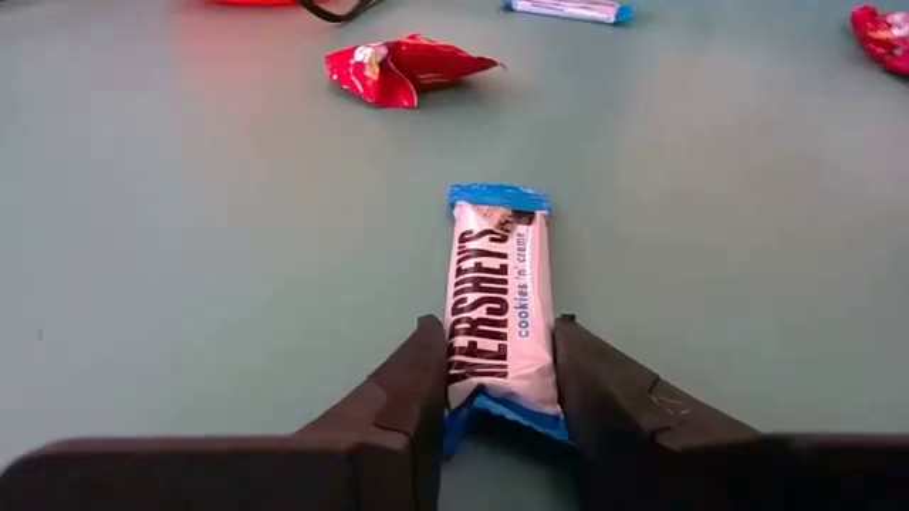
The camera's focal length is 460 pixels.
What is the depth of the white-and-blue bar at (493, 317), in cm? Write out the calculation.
Actual span: about 2.3 cm
Edges: (445, 322), (551, 313)
Span in the image = sqrt((551 - 445)^2 + (322 - 313)^2) = 106 px
Distance = focal length * actual span / span in the image = 460 * 2.3 / 106 = 10.0 cm
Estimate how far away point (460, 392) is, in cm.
8.6
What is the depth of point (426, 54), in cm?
17.9
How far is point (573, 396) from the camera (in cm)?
8.3
